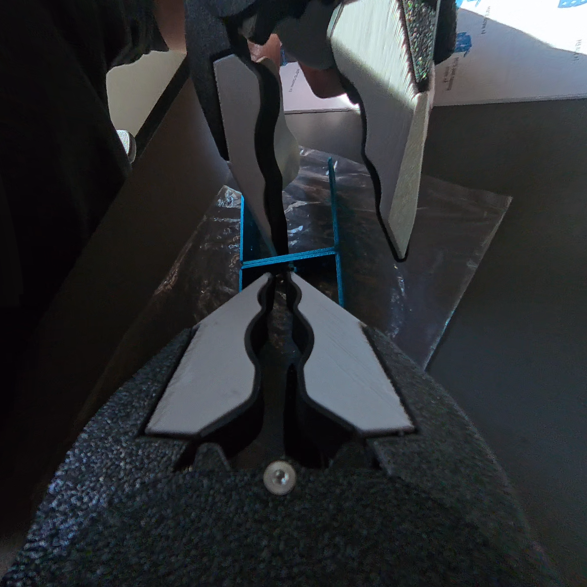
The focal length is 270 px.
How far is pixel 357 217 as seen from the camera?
17.2 cm

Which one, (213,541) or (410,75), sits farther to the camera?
(410,75)

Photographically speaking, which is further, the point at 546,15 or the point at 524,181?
the point at 546,15

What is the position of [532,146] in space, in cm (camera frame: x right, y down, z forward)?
(12.8, -7.9, 15.6)

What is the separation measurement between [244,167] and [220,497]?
5.44 inches

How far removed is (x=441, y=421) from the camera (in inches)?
2.60

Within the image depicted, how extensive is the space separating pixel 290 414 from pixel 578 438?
0.403ft

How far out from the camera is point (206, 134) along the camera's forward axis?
233 mm

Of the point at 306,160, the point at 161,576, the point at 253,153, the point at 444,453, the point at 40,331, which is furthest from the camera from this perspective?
the point at 40,331

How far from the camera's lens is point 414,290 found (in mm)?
150

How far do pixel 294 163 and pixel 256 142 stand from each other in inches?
2.04

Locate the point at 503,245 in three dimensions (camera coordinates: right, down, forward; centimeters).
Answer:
(10.6, -2.4, 14.5)

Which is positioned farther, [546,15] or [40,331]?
[40,331]

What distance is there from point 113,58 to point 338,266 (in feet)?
1.01

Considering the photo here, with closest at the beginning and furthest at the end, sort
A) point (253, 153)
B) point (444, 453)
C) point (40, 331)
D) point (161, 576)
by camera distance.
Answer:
1. point (161, 576)
2. point (444, 453)
3. point (253, 153)
4. point (40, 331)

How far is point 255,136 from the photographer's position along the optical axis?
132mm

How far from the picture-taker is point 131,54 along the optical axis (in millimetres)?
280

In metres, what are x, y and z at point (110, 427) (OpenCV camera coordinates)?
(-0.043, 0.031, 0.062)

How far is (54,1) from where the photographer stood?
19.9 cm

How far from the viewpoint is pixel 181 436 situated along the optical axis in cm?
6.1

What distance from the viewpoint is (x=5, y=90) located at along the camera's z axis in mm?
175

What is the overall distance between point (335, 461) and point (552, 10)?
275 millimetres

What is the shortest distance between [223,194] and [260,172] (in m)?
0.08
